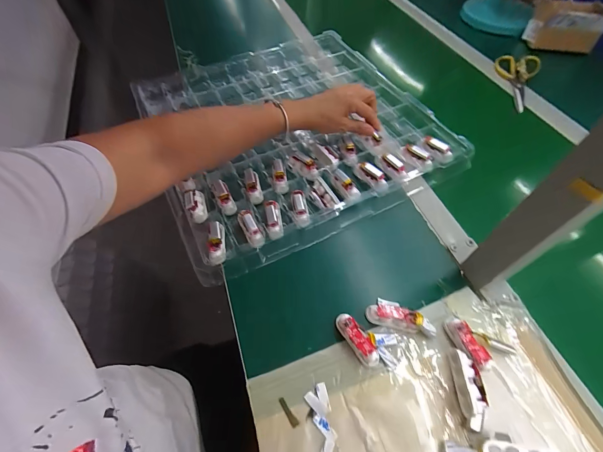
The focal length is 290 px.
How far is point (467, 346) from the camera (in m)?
0.315
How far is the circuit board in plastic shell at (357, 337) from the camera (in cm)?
32.8
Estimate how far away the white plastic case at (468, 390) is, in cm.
29.9
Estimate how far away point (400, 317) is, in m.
0.331
